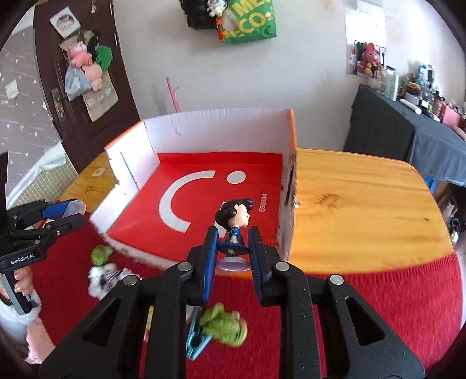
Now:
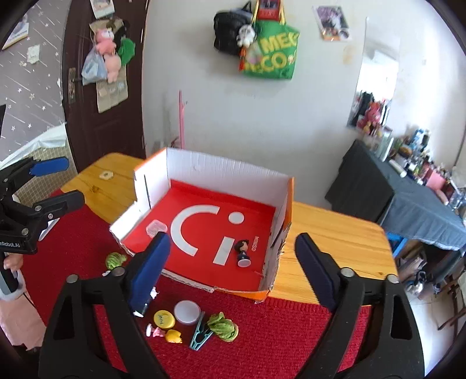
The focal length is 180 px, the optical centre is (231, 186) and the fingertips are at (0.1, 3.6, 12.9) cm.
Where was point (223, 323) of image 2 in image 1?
[219, 321]
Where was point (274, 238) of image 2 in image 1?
[286, 192]
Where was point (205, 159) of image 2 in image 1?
[185, 118]
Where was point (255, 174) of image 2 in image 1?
[245, 116]
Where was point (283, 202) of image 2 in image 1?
[287, 143]
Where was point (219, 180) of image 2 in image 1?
[207, 137]
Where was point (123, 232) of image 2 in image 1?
[107, 221]
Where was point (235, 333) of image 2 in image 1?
[242, 332]
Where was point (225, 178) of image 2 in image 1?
[213, 132]
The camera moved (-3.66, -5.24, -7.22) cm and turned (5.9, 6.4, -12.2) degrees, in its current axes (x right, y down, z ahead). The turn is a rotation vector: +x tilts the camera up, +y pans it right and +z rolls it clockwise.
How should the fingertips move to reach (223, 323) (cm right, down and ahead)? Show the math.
In image 1: (219, 321)
Lens distortion: too large to triangulate
Estimated depth ≈ 17.6 cm
Right of the camera ≈ -1.0 cm
Down from the camera ≈ 17.1 cm
From the fingertips = (right, down, depth) − fingertips = (-1.0, 17.1, 17.6) − (0.1, 3.6, 12.9) = (-1.1, 13.5, 4.7) cm
Would closing now pinch that exact spot? no
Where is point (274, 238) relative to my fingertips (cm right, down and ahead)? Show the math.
In image 1: (286, 192)
Lens distortion: too large to triangulate
Estimated depth ≈ 32.4 cm
Right of the camera ≈ 8.1 cm
Down from the camera ≈ 10.0 cm
From the fingertips = (right, down, depth) − fingertips = (8.1, 10.0, 32.4) − (0.1, 3.6, 12.9) = (8.0, 6.4, 19.5) cm
Would closing now pinch that exact spot? no
